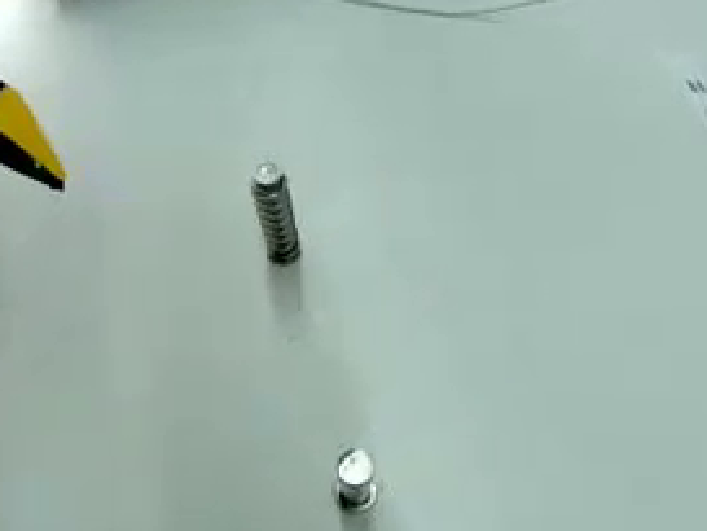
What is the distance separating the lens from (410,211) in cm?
27.8

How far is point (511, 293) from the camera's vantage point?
252mm

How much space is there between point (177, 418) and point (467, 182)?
0.189 meters

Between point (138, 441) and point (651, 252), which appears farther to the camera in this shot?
point (651, 252)

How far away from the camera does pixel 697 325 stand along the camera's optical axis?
0.243 m

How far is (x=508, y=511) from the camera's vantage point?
0.655ft

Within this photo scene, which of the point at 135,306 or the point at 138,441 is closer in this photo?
the point at 138,441

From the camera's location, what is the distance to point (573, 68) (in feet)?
1.136

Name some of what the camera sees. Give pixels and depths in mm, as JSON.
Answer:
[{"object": "spring", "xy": [278, 216], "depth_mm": 228}]

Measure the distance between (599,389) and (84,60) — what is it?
40.9 cm

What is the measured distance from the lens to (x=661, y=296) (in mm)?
252

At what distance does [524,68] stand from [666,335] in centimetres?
20.0

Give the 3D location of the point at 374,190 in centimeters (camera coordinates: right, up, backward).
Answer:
(1.1, 4.0, -28.6)

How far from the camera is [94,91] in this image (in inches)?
13.51

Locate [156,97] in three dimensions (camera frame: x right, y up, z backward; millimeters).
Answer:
(-127, 114, -334)

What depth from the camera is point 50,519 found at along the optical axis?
194 mm

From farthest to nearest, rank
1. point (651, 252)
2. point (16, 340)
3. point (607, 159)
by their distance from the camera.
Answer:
1. point (607, 159)
2. point (651, 252)
3. point (16, 340)

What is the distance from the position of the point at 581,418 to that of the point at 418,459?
76mm
